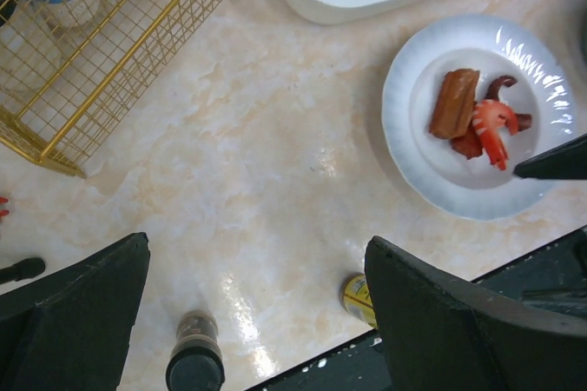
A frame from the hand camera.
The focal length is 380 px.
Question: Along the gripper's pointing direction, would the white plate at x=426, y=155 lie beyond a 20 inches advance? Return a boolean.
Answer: False

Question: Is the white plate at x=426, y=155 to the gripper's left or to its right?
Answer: Right

